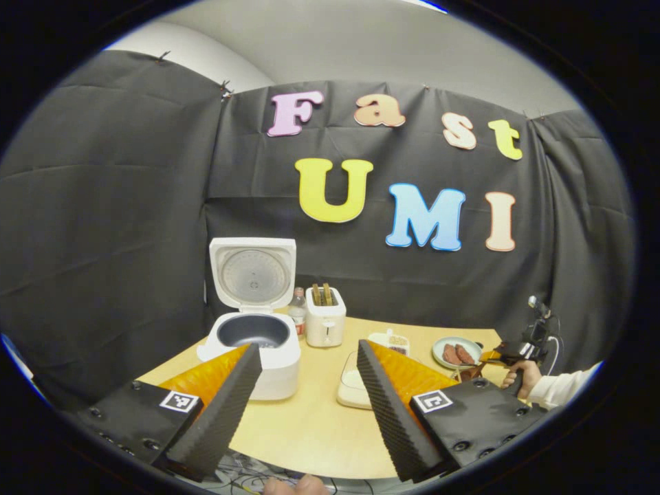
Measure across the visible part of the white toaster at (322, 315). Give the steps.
Actual size ≈ 14.3 cm
Edge pixels: (305, 315), (346, 315)
Size in the image = 346 - 305 = 41 px
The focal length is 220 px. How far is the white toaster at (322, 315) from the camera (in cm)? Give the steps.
Depth = focal length * actual size / size in the image = 220 * 14.3 / 41 = 76.7 cm
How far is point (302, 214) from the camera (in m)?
1.043
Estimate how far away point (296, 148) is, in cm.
101.0
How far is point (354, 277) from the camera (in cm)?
103.1
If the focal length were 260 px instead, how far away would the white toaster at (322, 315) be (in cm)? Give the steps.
Depth = focal length * actual size / size in the image = 260 * 14.3 / 41 = 90.7 cm
